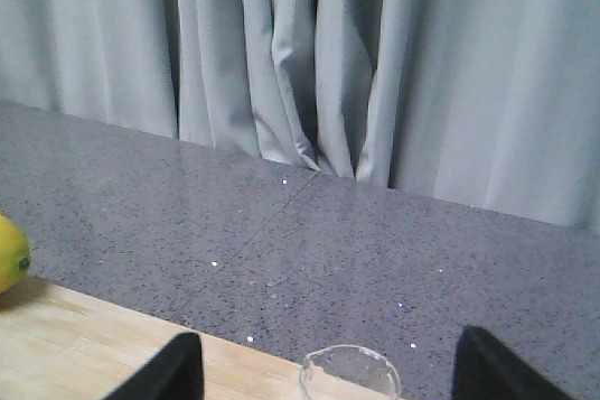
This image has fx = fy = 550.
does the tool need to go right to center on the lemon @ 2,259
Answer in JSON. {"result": false}
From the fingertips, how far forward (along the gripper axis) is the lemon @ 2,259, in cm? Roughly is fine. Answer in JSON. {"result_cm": 23}
